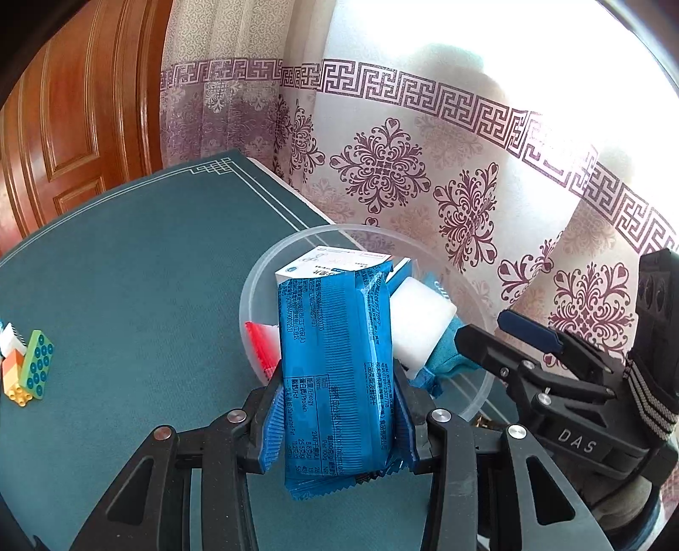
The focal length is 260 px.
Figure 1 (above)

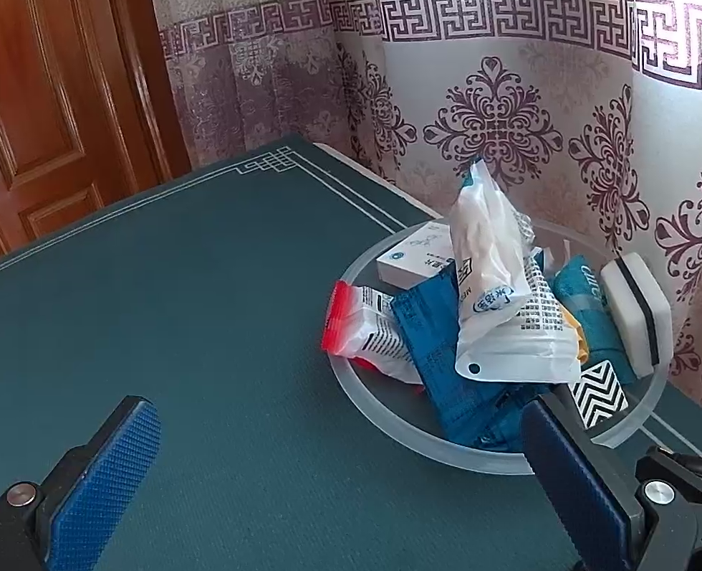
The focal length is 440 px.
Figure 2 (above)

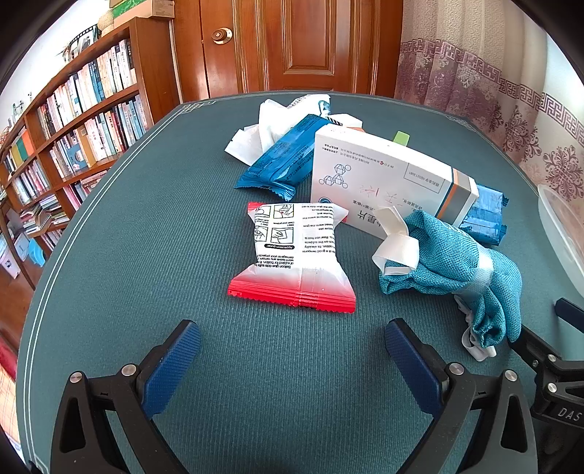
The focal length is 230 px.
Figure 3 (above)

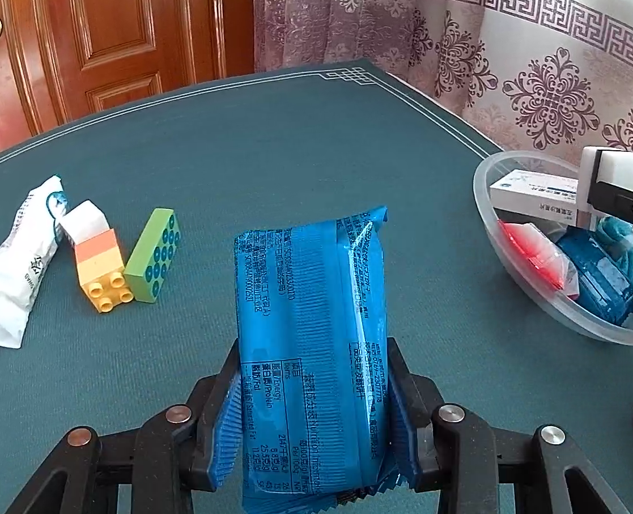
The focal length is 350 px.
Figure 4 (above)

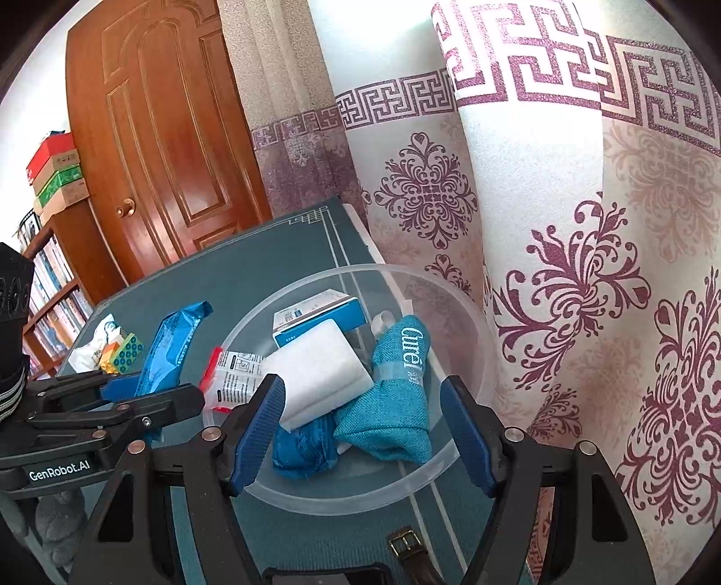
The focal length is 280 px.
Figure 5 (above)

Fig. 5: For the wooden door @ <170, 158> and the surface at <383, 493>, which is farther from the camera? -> The wooden door @ <170, 158> sits farther back.
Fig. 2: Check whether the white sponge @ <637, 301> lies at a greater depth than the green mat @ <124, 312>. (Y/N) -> N
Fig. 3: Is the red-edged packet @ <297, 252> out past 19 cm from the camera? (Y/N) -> N
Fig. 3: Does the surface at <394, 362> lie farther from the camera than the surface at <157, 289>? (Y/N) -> N
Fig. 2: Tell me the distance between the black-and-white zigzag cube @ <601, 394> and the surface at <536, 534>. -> I get 8.1 cm.
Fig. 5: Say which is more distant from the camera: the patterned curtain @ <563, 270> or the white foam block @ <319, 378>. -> That would be the white foam block.
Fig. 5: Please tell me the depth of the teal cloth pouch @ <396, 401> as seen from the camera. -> Estimated at 14.8 cm.
